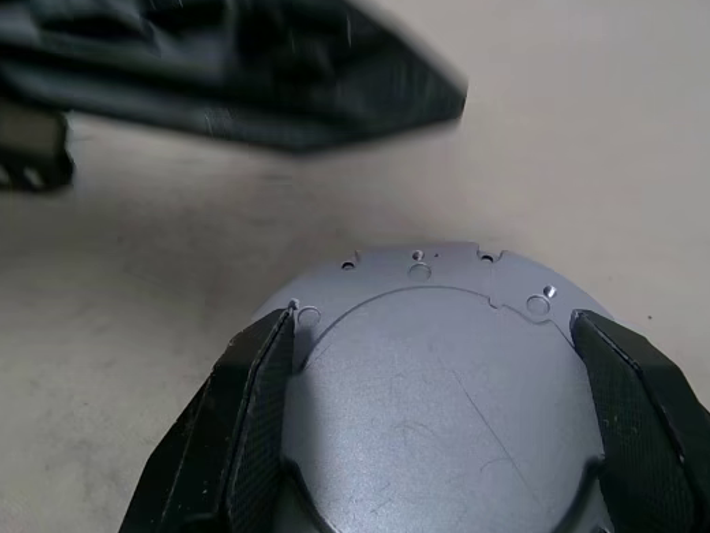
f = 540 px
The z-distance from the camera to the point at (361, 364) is 0.10m.
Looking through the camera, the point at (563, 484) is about 0.08m away.
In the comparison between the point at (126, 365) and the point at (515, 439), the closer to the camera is the point at (515, 439).
